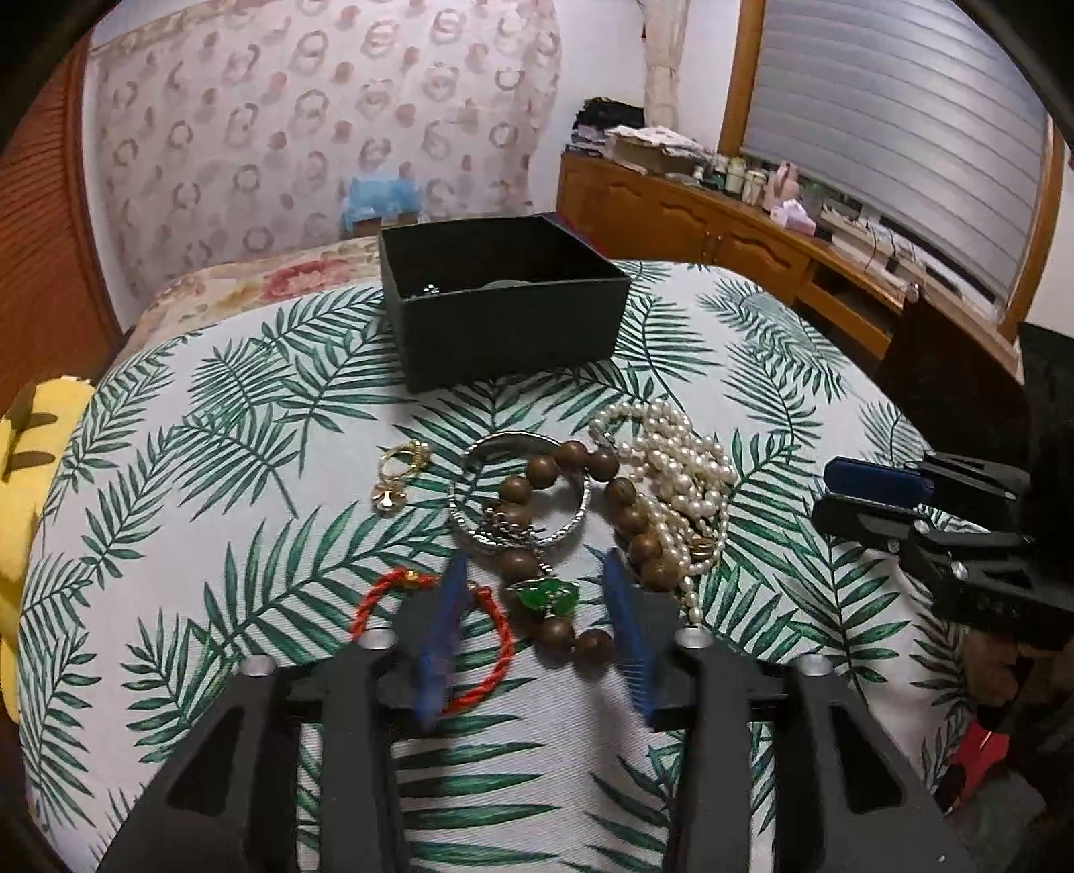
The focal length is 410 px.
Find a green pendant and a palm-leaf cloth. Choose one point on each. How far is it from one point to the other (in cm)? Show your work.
Green pendant: at (546, 596), depth ~ 13.2 cm
Palm-leaf cloth: at (202, 417), depth ~ 18.7 cm
Gap across the image ~ 21.5 cm
Depth gap = 18.7 - 13.2 = 5.5 cm
Total distance = sqrt(gap across the image**2 + depth gap**2) = sqrt(21.5**2 + 5.5**2) = 22.2 cm
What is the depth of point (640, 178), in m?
1.454
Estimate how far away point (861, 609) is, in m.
0.146
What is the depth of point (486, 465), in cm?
18.6
